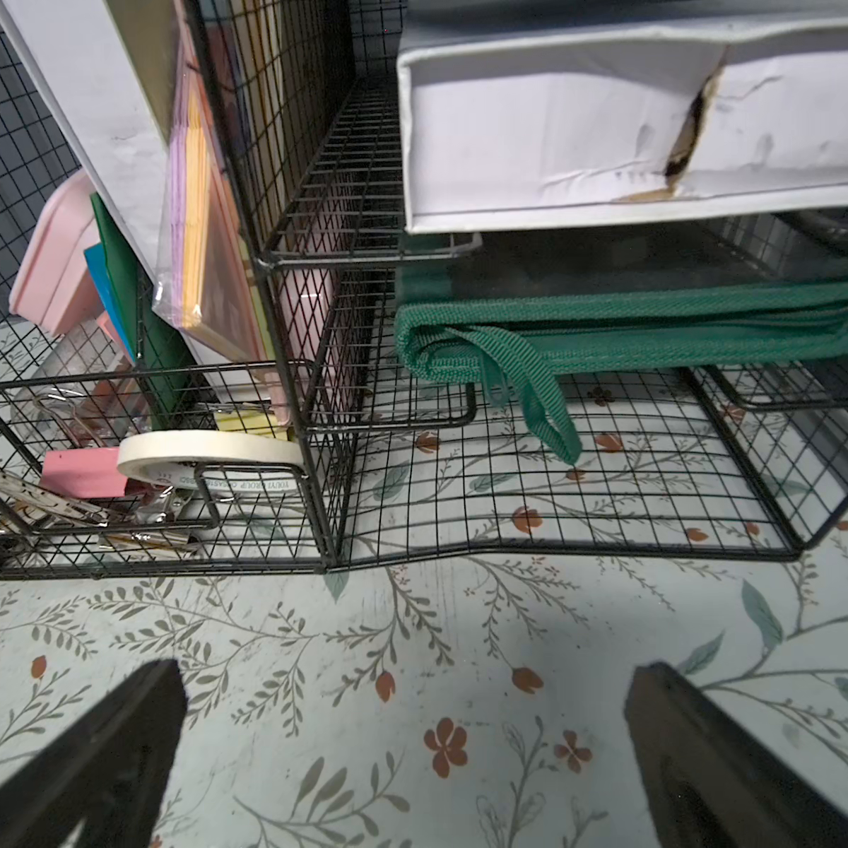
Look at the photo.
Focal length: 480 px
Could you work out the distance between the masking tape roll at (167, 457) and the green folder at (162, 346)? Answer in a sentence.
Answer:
The actual distance between the masking tape roll at (167, 457) and the green folder at (162, 346) is close to 8.5 cm.
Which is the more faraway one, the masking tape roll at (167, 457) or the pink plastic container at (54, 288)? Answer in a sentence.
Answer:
Measured from the camera, the farther of the masking tape roll at (167, 457) and the pink plastic container at (54, 288) is the pink plastic container.
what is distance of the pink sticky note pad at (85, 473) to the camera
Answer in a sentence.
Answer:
The z-distance from the camera to the pink sticky note pad at (85, 473) is 24.8 cm.
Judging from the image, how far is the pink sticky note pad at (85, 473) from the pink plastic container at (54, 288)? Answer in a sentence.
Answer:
The real-world distance between the pink sticky note pad at (85, 473) and the pink plastic container at (54, 288) is approximately 9.0 cm.
